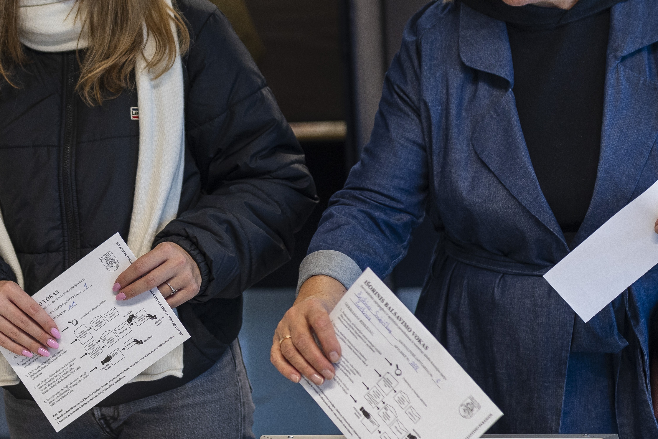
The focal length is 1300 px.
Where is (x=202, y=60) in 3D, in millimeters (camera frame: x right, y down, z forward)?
(-178, -223, 1815)

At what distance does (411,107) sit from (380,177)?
0.35 ft

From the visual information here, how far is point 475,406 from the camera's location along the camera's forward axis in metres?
1.34

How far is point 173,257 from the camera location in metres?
1.65

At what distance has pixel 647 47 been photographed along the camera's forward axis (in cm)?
172

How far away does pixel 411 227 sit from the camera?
1.86 metres

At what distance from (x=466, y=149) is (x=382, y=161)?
121mm

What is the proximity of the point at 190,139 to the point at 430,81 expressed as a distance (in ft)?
1.13

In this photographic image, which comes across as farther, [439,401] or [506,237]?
[506,237]

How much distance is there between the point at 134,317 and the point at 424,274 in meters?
2.36

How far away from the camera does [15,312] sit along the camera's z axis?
1604mm

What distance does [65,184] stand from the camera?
1.73 meters

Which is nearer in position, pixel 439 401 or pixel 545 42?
pixel 439 401

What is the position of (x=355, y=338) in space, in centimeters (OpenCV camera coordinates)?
(3, 13, 143)

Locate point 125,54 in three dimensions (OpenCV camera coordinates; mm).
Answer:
(-274, -223, 1736)

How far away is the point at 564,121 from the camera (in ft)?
5.70

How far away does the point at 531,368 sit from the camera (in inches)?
68.9

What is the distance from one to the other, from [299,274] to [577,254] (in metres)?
0.77

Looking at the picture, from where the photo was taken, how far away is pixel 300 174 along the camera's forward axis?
1882 millimetres

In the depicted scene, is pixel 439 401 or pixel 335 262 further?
pixel 335 262

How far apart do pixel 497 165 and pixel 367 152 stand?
197 mm
